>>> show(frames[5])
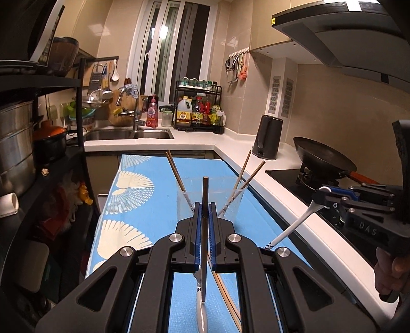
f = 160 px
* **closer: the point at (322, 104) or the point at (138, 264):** the point at (138, 264)
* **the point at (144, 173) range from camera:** 0.63 metres
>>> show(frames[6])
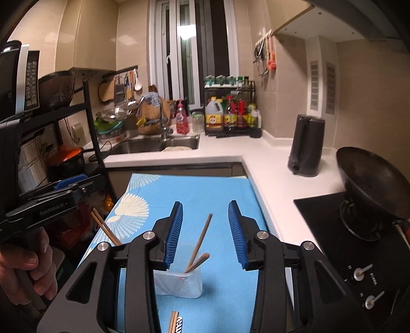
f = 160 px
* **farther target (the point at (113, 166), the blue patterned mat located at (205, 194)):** the point at (113, 166)
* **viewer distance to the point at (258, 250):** 0.07 metres
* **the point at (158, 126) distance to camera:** 1.22 metres
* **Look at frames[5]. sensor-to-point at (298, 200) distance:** 0.50 metres
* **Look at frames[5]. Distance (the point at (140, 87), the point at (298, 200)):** 1.52 metres
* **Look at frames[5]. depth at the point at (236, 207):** 0.37 metres
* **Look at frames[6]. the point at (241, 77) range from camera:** 1.03 metres
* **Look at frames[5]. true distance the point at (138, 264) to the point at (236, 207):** 0.33 metres
